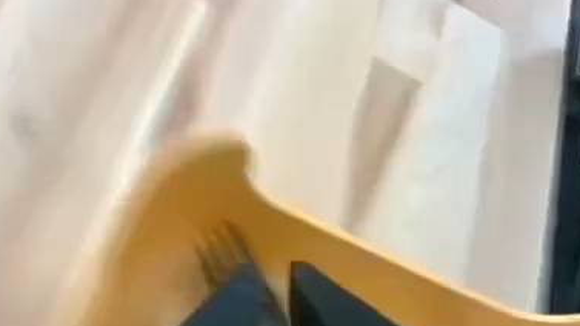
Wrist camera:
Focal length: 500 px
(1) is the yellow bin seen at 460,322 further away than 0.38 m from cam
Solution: nope
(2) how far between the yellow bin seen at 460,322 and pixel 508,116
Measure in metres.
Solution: 0.148 m
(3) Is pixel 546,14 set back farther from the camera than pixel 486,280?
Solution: yep
